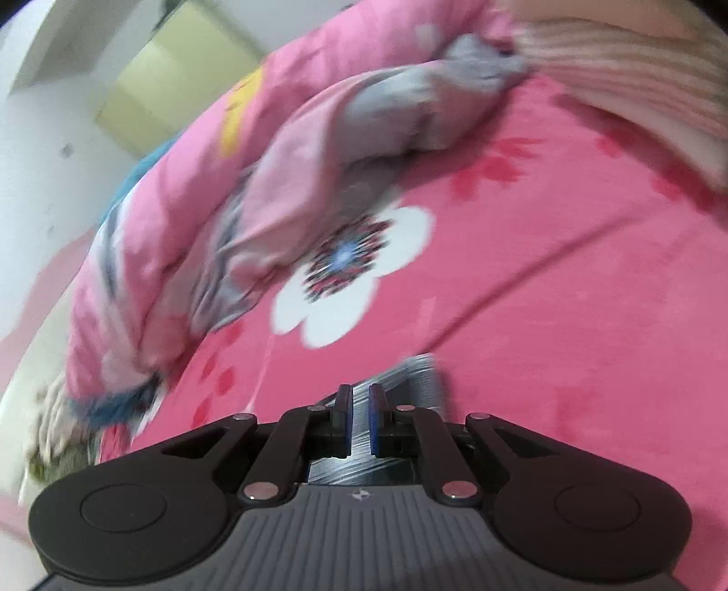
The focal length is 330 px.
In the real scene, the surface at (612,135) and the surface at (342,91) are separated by 0.28 m, point to point.
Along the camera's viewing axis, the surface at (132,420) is 0.63 m out.
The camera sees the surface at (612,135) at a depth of 0.22 m.
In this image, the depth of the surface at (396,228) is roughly 0.36 m.
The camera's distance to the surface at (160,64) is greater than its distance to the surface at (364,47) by 1.01 m.
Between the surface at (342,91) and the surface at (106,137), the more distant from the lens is the surface at (106,137).
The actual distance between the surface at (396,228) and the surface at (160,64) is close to 2.12 m.
